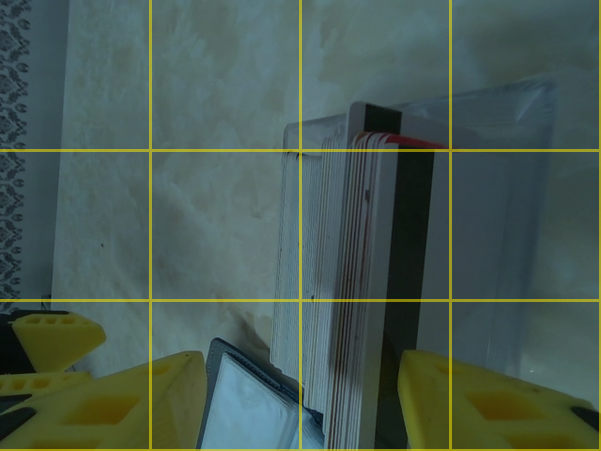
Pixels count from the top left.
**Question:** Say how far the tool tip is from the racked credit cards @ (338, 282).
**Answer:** 2.4 cm

